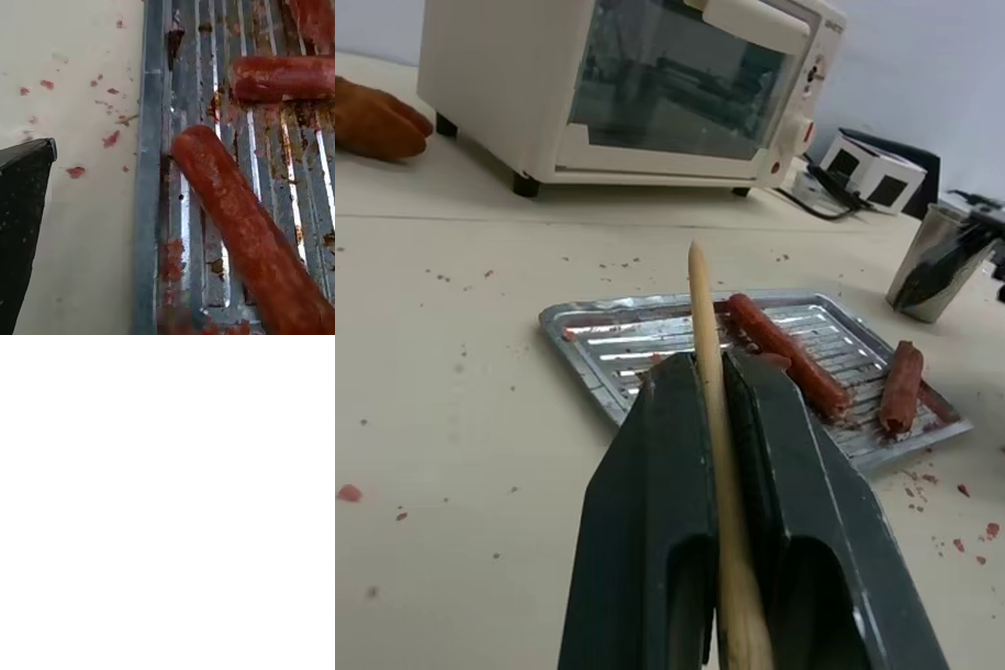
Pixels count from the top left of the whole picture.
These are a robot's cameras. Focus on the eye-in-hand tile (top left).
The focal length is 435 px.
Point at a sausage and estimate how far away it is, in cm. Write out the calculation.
Pixel: (264, 258)
Edge pixels: (242, 282), (291, 248)
Span in the image = √((291 − 242)² + (282 − 248)²) = 60 px
True span ≈ 1.8 cm
Depth = focal length × true span ÷ span in the image = 435 × 1.8 ÷ 60 = 13.1 cm
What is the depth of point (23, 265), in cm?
7.9
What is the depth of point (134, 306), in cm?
13.9
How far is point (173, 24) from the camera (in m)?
0.194
